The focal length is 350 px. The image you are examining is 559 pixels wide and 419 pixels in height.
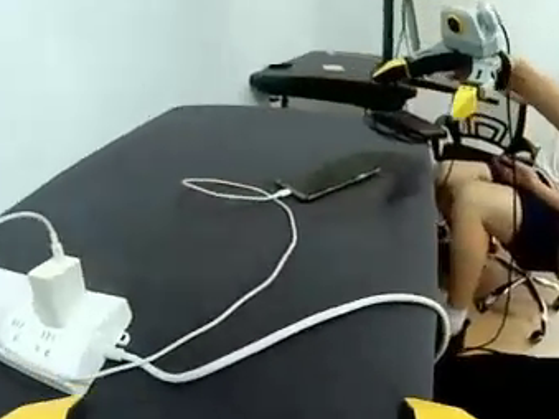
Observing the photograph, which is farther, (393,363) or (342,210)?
(342,210)

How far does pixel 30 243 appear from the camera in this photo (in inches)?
15.99

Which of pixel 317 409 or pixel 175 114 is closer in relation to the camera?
pixel 317 409

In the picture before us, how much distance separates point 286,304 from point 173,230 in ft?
0.61

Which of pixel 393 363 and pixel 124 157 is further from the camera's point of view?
pixel 124 157

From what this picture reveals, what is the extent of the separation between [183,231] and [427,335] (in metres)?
0.30

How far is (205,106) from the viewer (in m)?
0.96

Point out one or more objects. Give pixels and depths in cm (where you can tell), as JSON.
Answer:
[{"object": "phone", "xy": [333, 177], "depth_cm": 53.9}, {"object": "white power strip", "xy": [35, 327], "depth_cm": 23.6}, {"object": "white charging cable", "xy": [246, 299]}, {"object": "white charger", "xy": [56, 292], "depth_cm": 22.9}, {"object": "dark bench", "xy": [246, 400], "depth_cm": 22.9}]

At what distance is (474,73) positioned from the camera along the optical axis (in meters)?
0.38

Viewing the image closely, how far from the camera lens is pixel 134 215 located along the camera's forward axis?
459mm

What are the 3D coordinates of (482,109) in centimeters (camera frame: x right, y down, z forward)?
(108.6, -55.2, 158.1)

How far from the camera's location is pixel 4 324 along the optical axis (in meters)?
0.24

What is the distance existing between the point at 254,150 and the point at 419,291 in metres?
0.41

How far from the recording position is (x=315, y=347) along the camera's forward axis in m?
0.27

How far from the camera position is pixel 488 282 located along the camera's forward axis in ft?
4.43

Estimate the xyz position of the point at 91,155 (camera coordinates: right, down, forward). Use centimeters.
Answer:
(-41.1, -12.9, 69.0)

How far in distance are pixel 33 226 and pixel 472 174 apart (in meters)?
1.19

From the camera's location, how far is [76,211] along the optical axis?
0.47m
